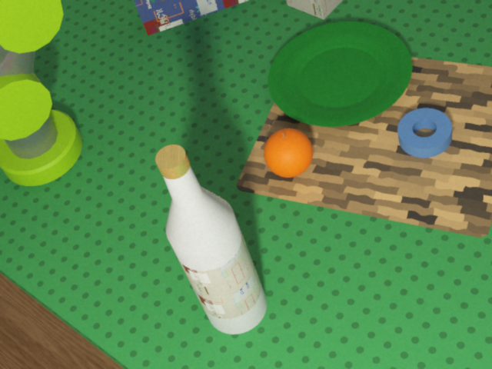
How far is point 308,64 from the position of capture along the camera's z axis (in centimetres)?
127.0

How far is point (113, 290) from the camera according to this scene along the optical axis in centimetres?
110.5

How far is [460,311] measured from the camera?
986mm

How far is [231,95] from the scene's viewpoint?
4.173 ft

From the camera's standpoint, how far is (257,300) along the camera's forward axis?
39.63 inches

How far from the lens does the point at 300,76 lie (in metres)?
1.258

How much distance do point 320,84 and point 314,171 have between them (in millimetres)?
156

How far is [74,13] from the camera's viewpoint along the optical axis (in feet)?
4.822

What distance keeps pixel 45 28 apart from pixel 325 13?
454 millimetres

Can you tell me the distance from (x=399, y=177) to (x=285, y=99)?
21.5 cm

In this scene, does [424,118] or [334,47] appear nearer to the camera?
[424,118]

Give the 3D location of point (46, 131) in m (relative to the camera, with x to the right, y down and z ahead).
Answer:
(-0.287, -0.076, 1.217)

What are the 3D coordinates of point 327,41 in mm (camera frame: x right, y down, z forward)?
(123, -217, 1284)

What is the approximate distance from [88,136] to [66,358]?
0.758 m

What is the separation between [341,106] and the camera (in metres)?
1.206

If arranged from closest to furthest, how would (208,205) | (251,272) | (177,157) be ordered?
(177,157) → (208,205) → (251,272)

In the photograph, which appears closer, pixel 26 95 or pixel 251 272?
pixel 251 272
